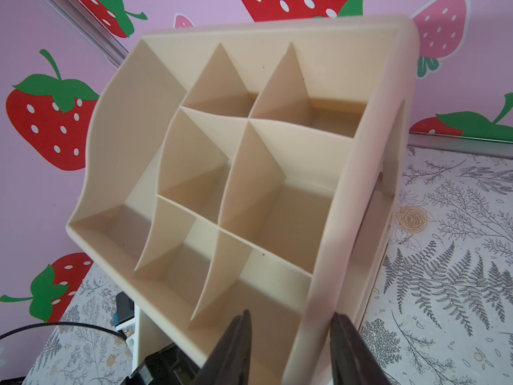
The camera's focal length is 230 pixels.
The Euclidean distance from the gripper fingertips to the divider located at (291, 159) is 8.3 centimeters.
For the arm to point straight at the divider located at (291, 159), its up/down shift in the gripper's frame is 4.8 centimeters up.
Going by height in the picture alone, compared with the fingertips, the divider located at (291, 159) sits higher.
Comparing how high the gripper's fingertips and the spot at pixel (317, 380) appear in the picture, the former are higher.
